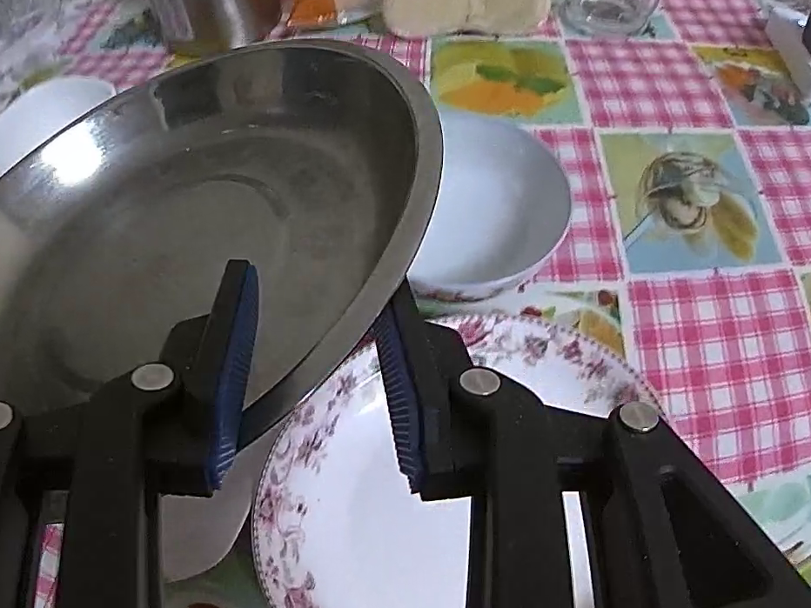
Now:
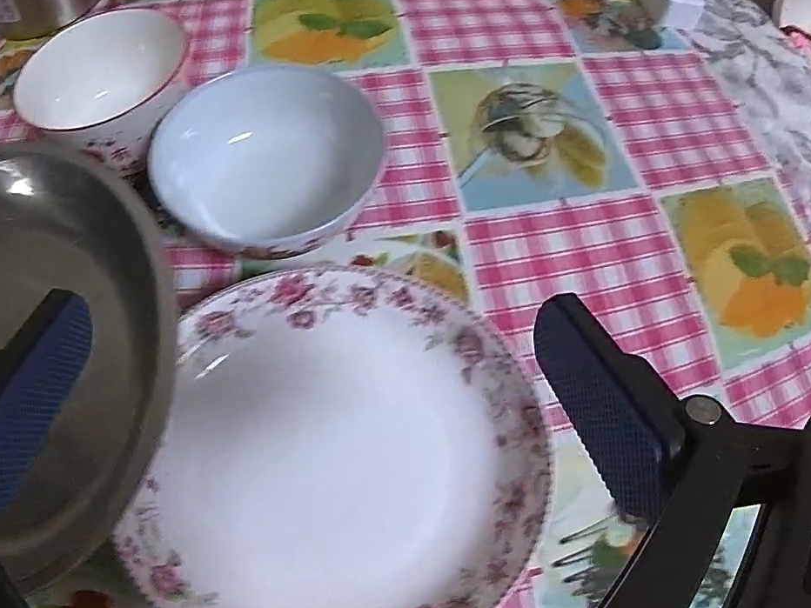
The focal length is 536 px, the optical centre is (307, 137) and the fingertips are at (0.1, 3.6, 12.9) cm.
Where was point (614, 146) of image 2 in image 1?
[764, 220]
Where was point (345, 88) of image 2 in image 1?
[531, 143]
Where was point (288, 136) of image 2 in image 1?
[474, 184]
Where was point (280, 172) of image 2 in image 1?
[466, 219]
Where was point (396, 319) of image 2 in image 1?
[562, 371]
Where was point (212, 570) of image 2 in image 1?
[343, 596]
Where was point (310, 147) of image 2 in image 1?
[495, 198]
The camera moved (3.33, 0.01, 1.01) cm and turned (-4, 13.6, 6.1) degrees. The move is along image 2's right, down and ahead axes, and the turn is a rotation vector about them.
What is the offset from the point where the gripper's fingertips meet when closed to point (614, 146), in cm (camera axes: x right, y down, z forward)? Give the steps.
Match in image 1: (764, 220)
Lens distortion: too large to triangulate
Depth by eye ≈ 29.9 cm
Right of the camera ≈ 19.4 cm
Down from the camera ≈ 0.6 cm
Offset = (right, down, depth) - fingertips = (19.4, 0.6, 29.9) - (0.1, 3.6, 12.9) = (19.3, -3.0, 17.0) cm
Is that point where the fingertips would close? no
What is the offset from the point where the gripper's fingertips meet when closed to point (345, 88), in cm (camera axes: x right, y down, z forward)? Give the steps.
Match in image 1: (531, 143)
Lens distortion: too large to triangulate
Depth by eye ≈ 27.8 cm
Right of the camera = (x - centre x) × depth / focal length = (345 - 307) × 27.8 / 536 = 2.0 cm
Down from the camera = (y - centre y) × depth / focal length = (88 - 137) × 27.8 / 536 = -2.5 cm
Offset = (right, down, depth) - fingertips = (2.0, -2.5, 27.8) - (0.1, 3.6, 12.9) = (1.9, -6.1, 14.9) cm
Is that point where the fingertips would close? no
